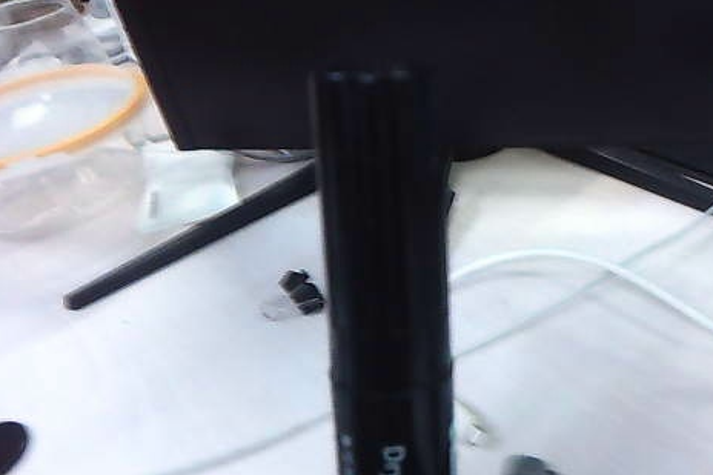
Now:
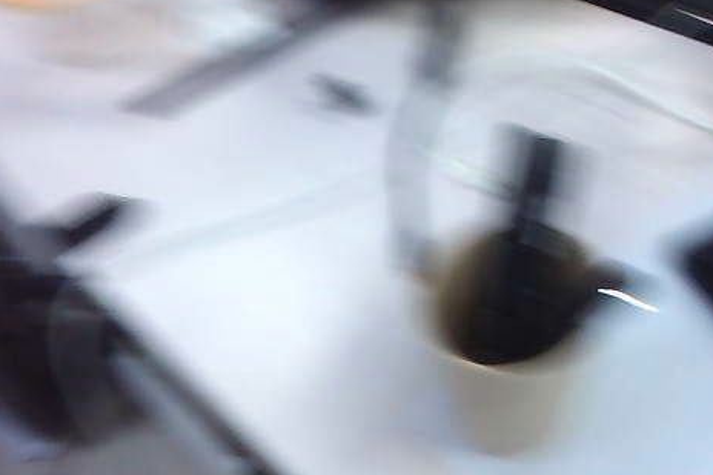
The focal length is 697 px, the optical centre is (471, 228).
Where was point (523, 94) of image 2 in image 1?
[539, 298]
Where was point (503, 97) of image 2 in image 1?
[514, 301]
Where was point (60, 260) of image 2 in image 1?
out of view
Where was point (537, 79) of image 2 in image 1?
[558, 278]
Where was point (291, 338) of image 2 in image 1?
out of view
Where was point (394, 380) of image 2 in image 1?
out of view
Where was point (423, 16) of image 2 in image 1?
hidden
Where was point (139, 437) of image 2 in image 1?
out of view
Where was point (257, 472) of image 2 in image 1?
out of view
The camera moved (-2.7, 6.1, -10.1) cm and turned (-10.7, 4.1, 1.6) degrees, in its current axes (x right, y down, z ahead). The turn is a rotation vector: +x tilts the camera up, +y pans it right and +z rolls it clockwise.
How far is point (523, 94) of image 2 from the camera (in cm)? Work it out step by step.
Match in image 1: (539, 298)
Lens distortion: small
With the camera's turn undone = (539, 298) rotated by (10.7, -4.1, -1.6) degrees = (489, 166)
Disparity in y = 166 − 94 = 72 px
Pixels from centre = 166 − 228 = -62 px
Depth = (focal length × move down − pixels from centre × move ahead) ÷ disparity = (697 × 6.1 − (-62) × (-10.1)) ÷ 72 = (4251.7 − 626.2) ÷ 72 = 3625.5 ÷ 72 = 50.4 cm
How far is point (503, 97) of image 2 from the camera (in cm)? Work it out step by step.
Match in image 1: (514, 301)
Lens distortion: small
With the camera's turn undone = (514, 301) rotated by (10.7, -4.1, -1.6) degrees = (464, 170)
Disparity in y = 170 − 97 = 73 px
Pixels from centre = 170 − 228 = -58 px
Depth = (focal length × move down − pixels from centre × move ahead) ÷ disparity = (697 × 6.1 − (-58) × (-10.1)) ÷ 73 = (4251.7 − 585.8) ÷ 73 = 3665.9 ÷ 73 = 50.2 cm
